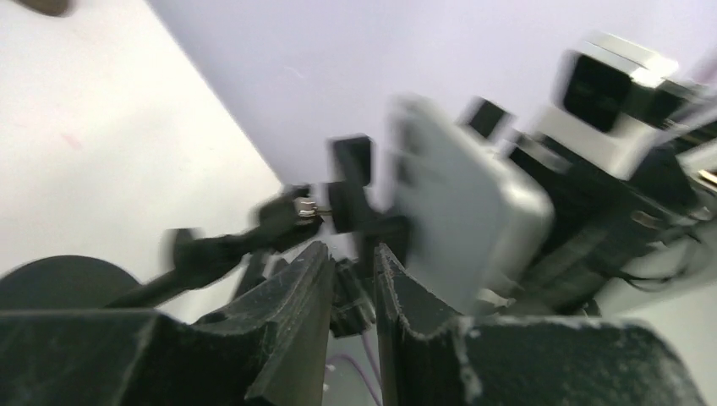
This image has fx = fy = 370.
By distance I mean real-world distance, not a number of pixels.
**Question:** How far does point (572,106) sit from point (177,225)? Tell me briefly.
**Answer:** That's roughly 37.0 centimeters.

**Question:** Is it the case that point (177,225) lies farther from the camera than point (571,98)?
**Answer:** yes

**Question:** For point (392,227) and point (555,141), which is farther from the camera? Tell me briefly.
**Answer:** point (555,141)

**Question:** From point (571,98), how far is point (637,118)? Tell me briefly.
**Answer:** Close to 3.5 centimeters.

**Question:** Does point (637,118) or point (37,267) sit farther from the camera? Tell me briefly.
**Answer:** I'd go with point (37,267).

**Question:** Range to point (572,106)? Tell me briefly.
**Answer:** 21.3 centimeters, roughly.

